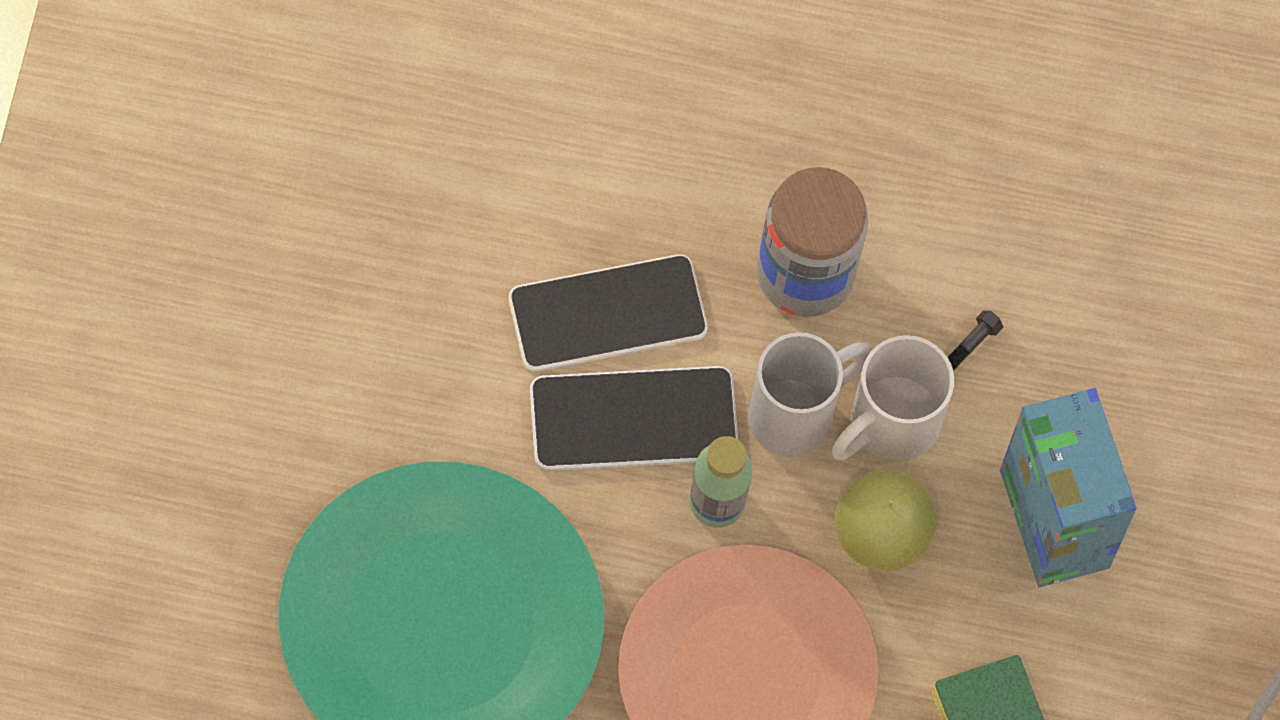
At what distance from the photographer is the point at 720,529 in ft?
13.725

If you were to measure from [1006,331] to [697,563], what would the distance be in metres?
0.322

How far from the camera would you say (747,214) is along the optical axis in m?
4.273

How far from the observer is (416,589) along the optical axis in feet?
13.617

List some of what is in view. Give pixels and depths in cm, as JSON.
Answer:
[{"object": "phone", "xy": [607, 312], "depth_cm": 423.1}]

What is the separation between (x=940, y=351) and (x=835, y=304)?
12.6 cm

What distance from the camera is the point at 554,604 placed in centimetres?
414.6

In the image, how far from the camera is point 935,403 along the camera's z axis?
13.856ft

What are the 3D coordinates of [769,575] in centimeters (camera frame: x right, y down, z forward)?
(10.1, 16.8, 416.0)

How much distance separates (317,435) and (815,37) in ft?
1.733

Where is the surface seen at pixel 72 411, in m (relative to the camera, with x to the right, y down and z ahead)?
(-0.447, 0.041, 4.189)

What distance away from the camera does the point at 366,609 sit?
4.143 meters

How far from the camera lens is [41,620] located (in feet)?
13.554

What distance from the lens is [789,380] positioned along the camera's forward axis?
4.224 meters

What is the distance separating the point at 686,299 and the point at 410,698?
1.296 ft
